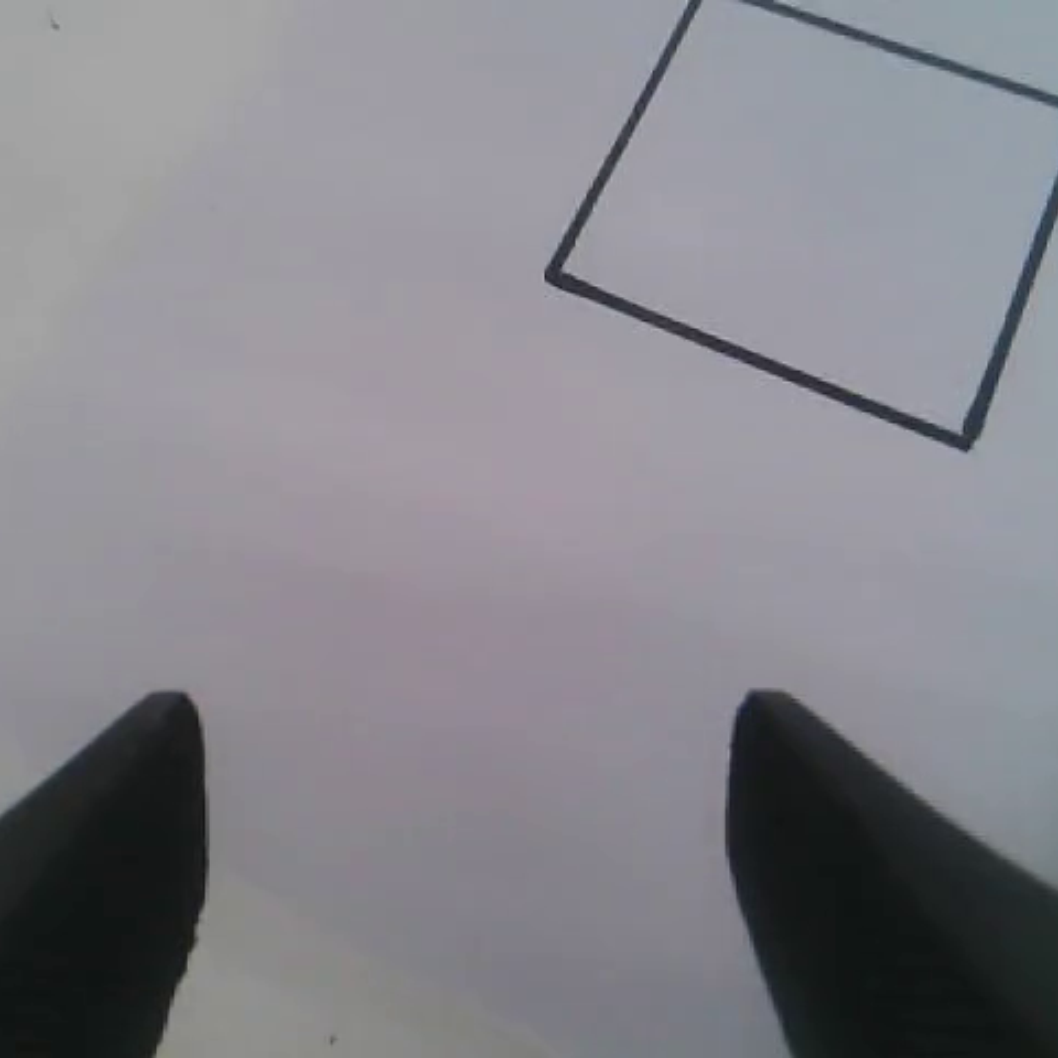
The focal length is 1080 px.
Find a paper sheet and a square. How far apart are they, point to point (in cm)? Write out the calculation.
Paper sheet: at (415, 441), depth ≈ 22.9 cm
Square: at (832, 221), depth ≈ 24.7 cm
Offset across the image ≈ 10.6 cm
Depth offset = 24.7 - 22.9 = 1.8 cm
Distance = sqrt(offset across the image^2 + depth offset^2) = sqrt(10.6^2 + 1.8^2) = 10.8 cm
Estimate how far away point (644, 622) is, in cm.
21.1
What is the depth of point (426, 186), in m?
0.256
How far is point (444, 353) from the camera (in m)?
0.237
